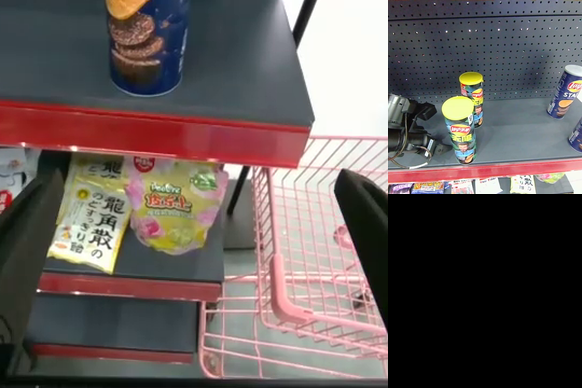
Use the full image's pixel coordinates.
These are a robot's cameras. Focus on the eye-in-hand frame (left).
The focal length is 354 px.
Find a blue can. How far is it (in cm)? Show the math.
Pixel: (146, 44)
Edge pixels: (110, 48), (185, 48)
Size in pixels = 185 − 110 = 75 px
Actual size ≈ 5.8 cm
Distance = focal length × actual size / size in pixels = 354 × 5.8 / 75 = 27.4 cm
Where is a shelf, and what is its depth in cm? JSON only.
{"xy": [42, 113], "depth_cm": 29.9}
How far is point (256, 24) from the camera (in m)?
0.390
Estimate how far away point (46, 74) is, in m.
0.314
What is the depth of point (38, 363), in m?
0.967
